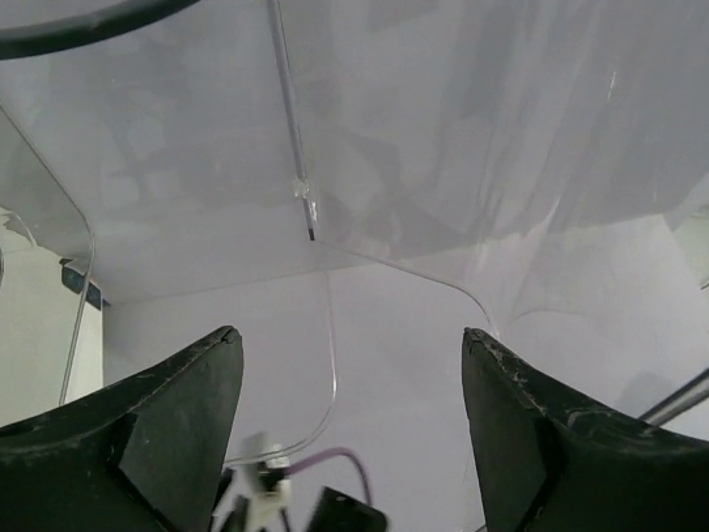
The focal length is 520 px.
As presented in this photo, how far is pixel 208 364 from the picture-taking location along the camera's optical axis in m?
0.12

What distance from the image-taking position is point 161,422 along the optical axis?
93 millimetres

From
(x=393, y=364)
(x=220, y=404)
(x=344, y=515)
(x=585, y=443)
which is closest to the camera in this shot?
(x=585, y=443)

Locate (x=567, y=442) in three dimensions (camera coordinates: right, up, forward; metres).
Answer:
(0.029, -0.024, 0.068)

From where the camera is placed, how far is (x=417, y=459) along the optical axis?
741 mm

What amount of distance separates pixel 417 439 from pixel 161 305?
17.98 inches

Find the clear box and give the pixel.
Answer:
[483, 158]

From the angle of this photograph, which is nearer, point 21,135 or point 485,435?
point 485,435

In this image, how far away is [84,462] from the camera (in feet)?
0.22

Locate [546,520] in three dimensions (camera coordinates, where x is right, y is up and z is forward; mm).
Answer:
(29, -38, 75)

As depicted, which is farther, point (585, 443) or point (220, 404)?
point (220, 404)

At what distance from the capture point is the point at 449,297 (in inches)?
33.09

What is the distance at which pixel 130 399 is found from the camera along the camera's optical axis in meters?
0.09

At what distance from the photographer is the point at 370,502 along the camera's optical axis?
0.72 meters

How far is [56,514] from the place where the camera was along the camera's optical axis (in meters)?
0.06

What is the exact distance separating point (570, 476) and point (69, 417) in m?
0.07

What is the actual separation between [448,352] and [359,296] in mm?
169

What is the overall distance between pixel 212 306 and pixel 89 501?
2.587 ft
